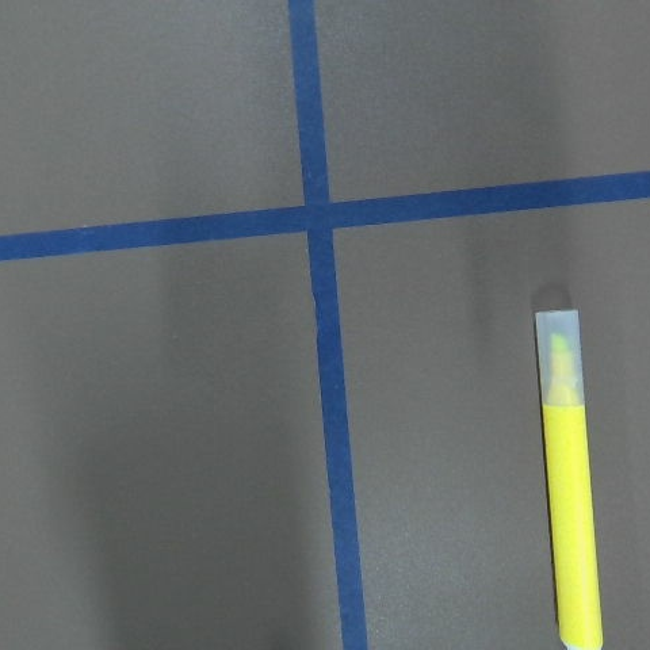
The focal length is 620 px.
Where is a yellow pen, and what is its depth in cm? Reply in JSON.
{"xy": [558, 332], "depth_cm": 23.6}
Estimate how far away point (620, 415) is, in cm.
24.4
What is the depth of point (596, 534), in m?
0.248
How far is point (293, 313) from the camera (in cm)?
25.0
